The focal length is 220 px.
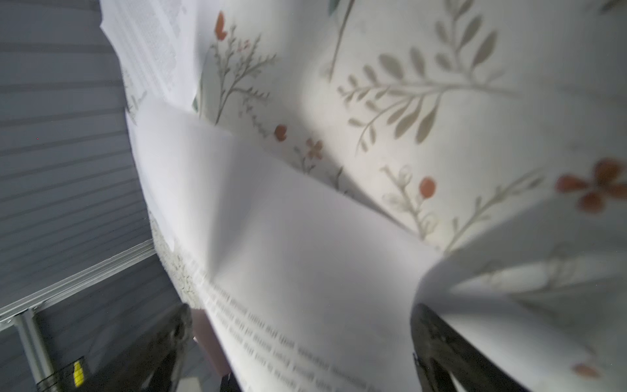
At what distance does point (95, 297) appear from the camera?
773mm

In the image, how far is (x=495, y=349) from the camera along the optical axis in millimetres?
85

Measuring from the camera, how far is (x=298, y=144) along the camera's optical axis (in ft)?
0.402

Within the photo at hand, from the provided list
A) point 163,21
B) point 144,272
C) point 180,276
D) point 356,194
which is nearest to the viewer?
point 356,194

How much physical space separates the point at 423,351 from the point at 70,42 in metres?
0.503

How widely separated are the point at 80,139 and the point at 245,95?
1.570 ft

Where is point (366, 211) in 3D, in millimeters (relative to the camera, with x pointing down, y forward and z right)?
(9, 106, 31)

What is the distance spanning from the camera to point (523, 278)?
0.235ft

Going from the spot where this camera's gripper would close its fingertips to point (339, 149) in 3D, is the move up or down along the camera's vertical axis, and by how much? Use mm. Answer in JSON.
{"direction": "up", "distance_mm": 69}

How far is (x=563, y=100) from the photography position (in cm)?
5.4

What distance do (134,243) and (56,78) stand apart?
68.3 cm

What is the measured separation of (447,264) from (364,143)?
0.056m

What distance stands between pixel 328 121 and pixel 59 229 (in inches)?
30.93

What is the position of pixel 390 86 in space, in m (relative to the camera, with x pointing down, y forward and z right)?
(-0.036, 0.080, 0.032)

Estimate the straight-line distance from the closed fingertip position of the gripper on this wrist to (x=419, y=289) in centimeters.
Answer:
5.5

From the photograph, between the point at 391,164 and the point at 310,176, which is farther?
the point at 310,176

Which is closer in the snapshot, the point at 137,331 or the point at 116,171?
the point at 116,171

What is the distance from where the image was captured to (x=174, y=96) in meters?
0.220

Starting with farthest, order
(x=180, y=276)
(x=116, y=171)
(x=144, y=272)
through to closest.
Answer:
(x=144, y=272), (x=180, y=276), (x=116, y=171)

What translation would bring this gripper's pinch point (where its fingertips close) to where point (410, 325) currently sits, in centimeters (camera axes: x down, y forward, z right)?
(0.7, 0.6, 5.0)

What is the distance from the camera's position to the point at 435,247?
0.088 m

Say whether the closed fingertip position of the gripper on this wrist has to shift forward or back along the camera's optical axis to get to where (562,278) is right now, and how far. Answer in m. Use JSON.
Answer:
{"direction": "back", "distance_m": 0.029}

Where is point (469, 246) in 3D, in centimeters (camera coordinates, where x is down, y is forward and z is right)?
(1.9, 8.0, 6.1)

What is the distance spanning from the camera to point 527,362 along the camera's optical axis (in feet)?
0.260

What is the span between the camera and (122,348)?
0.740 meters

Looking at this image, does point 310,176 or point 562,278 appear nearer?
point 562,278

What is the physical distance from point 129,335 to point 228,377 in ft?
2.700
